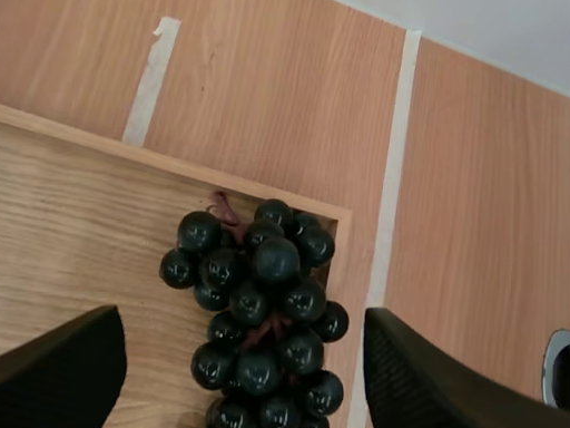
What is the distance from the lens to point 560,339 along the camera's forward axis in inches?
12.02

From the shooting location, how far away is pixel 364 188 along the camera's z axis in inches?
11.10

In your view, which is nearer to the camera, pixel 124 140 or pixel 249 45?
pixel 124 140

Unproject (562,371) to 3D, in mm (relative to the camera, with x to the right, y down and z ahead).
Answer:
(197, 112, 301)

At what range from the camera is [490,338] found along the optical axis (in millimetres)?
290

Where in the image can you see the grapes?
(258, 321)

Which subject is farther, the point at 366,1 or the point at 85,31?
the point at 366,1

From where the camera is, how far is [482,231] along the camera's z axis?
0.993ft

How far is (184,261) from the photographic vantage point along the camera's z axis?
0.679 feet

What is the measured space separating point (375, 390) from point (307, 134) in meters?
0.199

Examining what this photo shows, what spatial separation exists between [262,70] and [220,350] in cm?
17.3

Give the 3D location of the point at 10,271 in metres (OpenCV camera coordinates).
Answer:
(-0.134, 0.028, 0.211)

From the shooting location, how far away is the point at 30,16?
242 millimetres

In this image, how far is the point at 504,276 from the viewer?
30.2 cm

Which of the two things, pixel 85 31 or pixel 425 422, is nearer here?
pixel 425 422

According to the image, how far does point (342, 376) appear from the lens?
25.8cm

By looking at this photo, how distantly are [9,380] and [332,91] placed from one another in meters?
0.253

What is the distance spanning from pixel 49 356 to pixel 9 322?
152mm

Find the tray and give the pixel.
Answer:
(32, 215)
